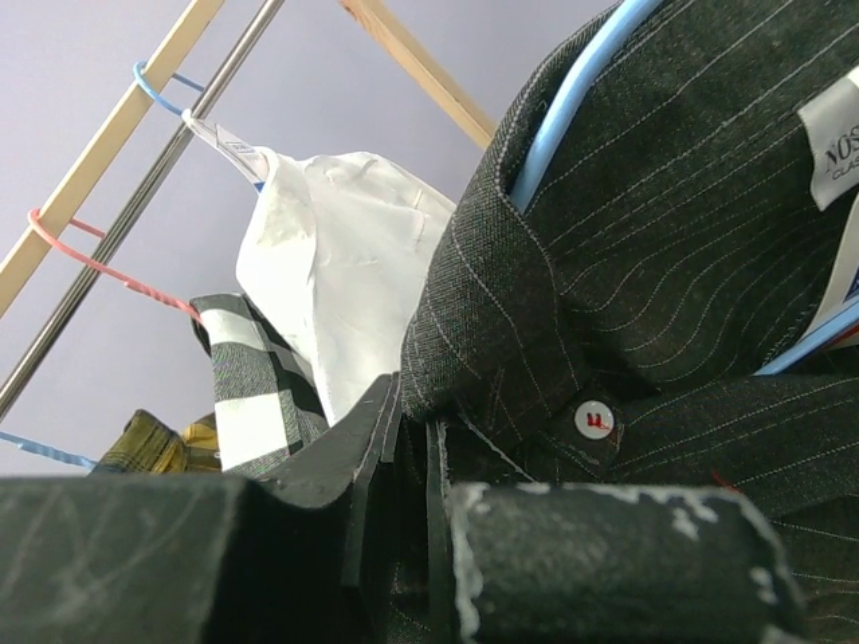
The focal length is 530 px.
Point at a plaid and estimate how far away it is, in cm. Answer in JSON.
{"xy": [270, 416], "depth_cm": 28.0}
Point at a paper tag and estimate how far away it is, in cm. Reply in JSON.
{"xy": [830, 114], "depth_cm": 11.0}
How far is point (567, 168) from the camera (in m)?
0.11
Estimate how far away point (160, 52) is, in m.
0.33
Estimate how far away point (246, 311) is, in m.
0.35
